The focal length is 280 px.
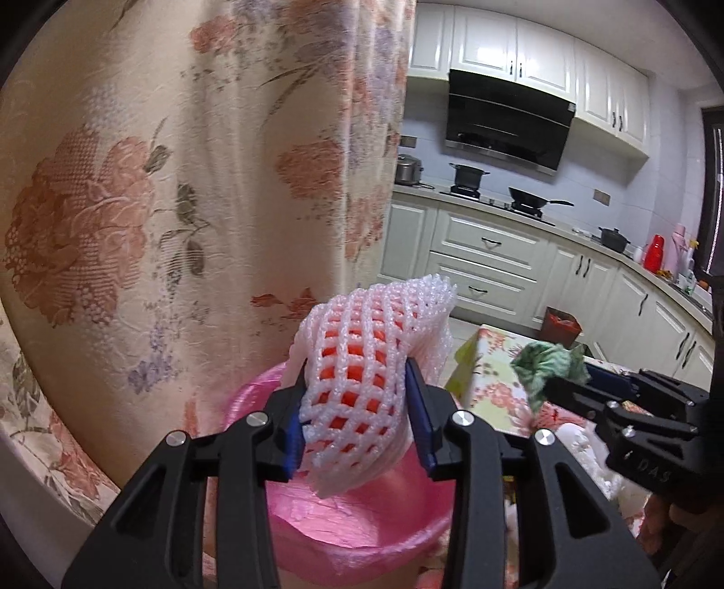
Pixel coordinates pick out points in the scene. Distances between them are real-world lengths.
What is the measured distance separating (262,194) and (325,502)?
1.117 feet

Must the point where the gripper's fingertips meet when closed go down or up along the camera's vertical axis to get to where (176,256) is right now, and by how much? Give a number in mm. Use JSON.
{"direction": "up", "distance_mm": 65}

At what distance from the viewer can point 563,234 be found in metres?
1.329

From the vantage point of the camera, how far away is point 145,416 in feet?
0.389

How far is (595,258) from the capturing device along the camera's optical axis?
50.82 inches

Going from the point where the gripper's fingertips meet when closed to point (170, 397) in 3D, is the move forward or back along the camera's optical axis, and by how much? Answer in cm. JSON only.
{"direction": "forward", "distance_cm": 2.0}

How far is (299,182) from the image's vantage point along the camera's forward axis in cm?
25.5

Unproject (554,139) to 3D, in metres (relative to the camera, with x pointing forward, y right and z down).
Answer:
(1.367, 1.363, -1.117)

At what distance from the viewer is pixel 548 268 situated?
1458 mm

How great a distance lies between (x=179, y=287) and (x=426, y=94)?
2.329 metres

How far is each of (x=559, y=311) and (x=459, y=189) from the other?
1.056 metres

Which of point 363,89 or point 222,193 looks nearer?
point 222,193

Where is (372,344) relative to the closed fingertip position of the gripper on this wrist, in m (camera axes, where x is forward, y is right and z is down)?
(-0.026, 0.005, -0.018)

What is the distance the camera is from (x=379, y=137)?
425 millimetres

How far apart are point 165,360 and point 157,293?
0.045 meters

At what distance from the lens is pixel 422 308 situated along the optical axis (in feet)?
0.406

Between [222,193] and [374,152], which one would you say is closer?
[222,193]

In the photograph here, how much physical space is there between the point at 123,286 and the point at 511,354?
0.581m

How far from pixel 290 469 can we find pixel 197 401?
199 millimetres

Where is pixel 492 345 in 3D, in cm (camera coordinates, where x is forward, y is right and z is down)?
(51.3, 26.6, 9.4)

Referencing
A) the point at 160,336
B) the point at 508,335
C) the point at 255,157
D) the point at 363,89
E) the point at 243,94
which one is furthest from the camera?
the point at 508,335

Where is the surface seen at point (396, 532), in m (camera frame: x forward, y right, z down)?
(0.226, 0.040, 0.258)

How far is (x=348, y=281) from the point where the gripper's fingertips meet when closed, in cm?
36.3

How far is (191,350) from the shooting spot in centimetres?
20.4

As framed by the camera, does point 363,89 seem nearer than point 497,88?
Yes

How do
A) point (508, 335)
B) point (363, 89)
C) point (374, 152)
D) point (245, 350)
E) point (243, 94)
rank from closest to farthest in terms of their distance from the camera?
point (243, 94)
point (245, 350)
point (363, 89)
point (374, 152)
point (508, 335)

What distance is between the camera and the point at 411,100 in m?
1.810
